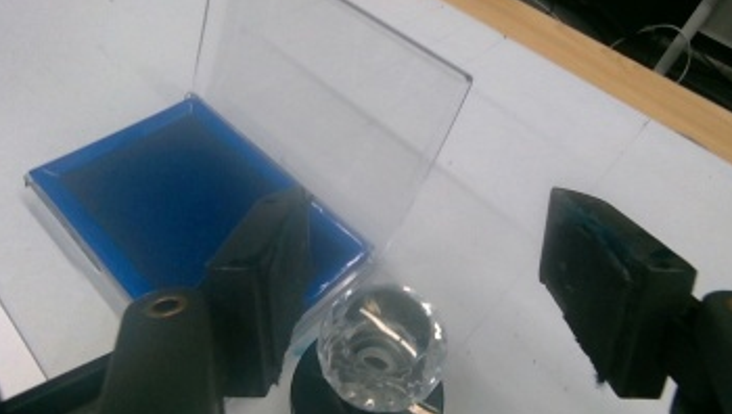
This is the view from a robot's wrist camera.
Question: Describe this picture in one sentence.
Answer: Two dark gripper jaws are open above a white surface with an open blue ink pad in a clear-lidded case and a stamp-like object with a faceted clear knob on a black base.

Question: Does the camera see pixel column 101, row 191 at a greater distance than pixel column 36, row 67? Answer in JSON.
Answer: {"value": false}

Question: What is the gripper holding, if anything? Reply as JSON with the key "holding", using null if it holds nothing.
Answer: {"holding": null}

Question: Checking: how far is pixel column 101, row 191 from the stamp at column 383, row 352 (millimeters)? Answer in JSON.
Answer: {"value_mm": 153}

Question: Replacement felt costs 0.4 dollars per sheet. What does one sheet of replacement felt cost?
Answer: 0.4 dollars

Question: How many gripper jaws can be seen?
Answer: Two jaws

Question: Report the depth value at the stamp at column 383, row 352. I need it in millimeters. Answer in JSON.
Answer: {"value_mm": 122}

